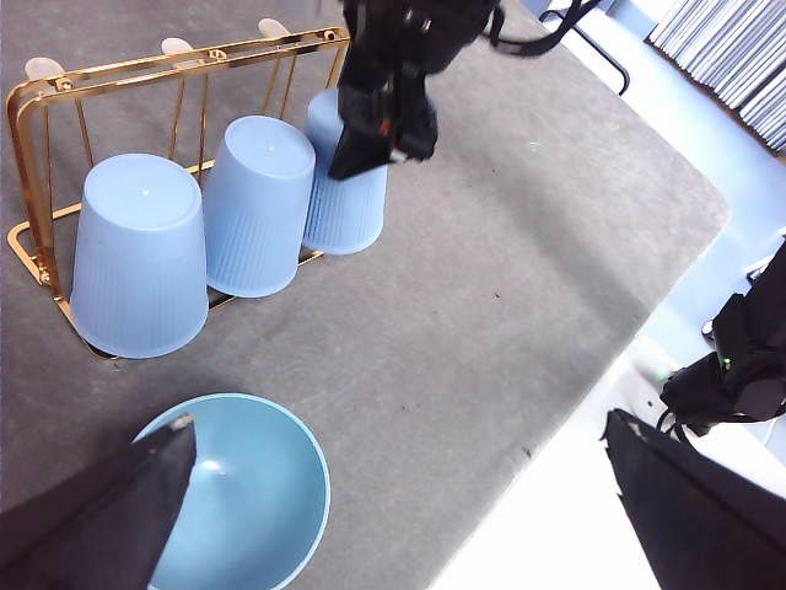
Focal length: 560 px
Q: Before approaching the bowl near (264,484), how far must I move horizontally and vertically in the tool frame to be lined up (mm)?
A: The in-plane displacement from the gripper axis to the bowl near (264,484) amounts to 92 millimetres to the left and 176 millimetres down.
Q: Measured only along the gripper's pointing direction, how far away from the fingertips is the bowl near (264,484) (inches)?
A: Ignoring sideways offset, the bowl near (264,484) is ahead of the fingertips along the gripper's axis by 7.8 inches.
